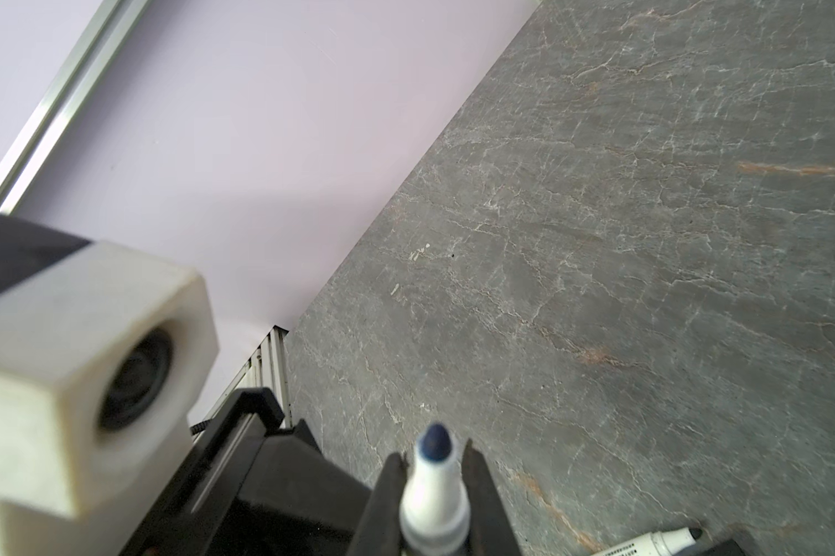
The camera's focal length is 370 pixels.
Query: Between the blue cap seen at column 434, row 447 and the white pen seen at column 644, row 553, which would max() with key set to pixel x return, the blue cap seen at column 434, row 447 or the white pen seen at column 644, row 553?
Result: the white pen
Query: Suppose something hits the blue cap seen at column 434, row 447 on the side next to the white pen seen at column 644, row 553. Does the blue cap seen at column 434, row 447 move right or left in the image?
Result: left
